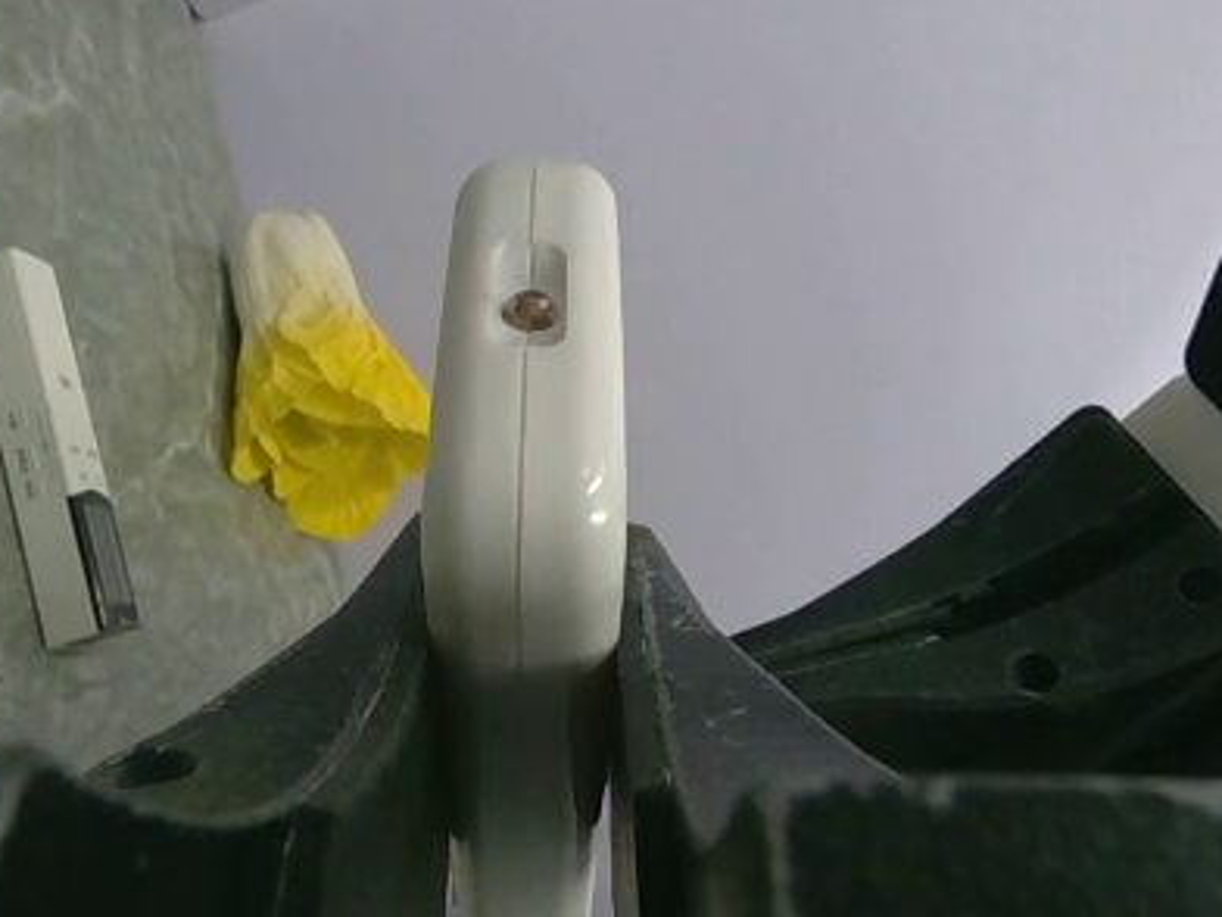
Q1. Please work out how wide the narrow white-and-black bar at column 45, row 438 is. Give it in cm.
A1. 3

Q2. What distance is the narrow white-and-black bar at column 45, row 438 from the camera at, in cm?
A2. 45

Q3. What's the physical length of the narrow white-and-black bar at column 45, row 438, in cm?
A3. 15

